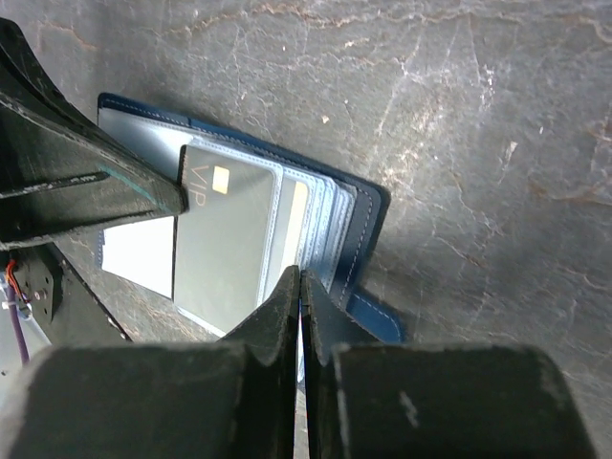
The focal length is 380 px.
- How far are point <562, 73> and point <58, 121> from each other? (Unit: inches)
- Roughly 7.3 inches in a straight line.
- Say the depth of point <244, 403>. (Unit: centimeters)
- 3.4 centimeters.
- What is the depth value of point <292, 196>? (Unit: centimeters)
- The depth is 14.9 centimeters.
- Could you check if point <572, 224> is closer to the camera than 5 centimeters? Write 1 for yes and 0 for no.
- 0
